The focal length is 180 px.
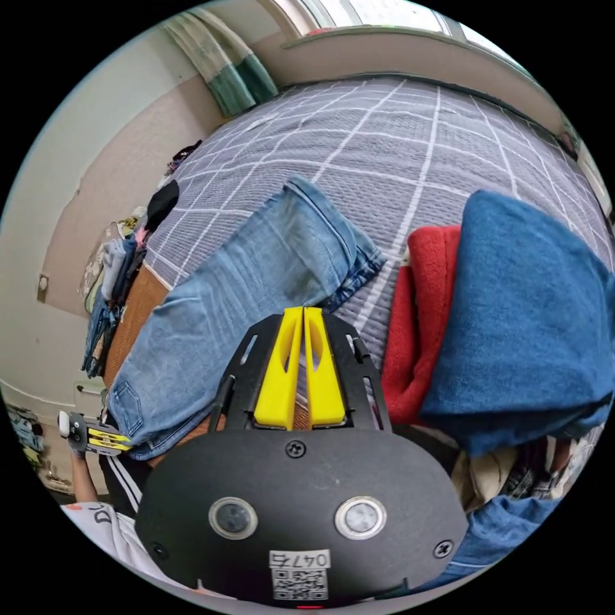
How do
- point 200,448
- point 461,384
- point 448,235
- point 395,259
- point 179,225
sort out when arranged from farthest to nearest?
point 179,225 > point 395,259 > point 448,235 > point 461,384 > point 200,448

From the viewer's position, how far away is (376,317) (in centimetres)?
22.6

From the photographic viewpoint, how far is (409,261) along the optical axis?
0.211m

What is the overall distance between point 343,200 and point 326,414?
33.2 cm

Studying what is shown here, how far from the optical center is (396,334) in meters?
0.196

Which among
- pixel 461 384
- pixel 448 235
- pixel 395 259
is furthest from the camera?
pixel 395 259

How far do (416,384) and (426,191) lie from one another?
318mm

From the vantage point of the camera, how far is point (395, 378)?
181mm

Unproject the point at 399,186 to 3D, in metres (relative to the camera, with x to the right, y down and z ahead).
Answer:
(0.164, -0.233, 0.258)

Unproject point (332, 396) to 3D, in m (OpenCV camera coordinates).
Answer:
(0.009, 0.034, 0.068)

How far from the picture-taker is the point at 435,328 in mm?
152

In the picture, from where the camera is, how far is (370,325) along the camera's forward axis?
8.93 inches

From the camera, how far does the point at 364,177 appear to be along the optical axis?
28.4 centimetres

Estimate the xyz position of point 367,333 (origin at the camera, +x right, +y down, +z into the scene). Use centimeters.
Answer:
(7.4, 2.6, 22.5)

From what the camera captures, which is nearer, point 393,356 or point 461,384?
point 461,384

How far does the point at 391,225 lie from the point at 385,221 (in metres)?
0.012

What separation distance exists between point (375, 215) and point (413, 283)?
0.444ft

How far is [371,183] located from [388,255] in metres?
0.165

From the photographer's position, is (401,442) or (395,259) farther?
(395,259)

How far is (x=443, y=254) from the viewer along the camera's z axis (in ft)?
0.521

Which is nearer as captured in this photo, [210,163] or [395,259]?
[395,259]

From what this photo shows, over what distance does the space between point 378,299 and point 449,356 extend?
0.131 meters

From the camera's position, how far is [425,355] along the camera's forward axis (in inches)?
6.11
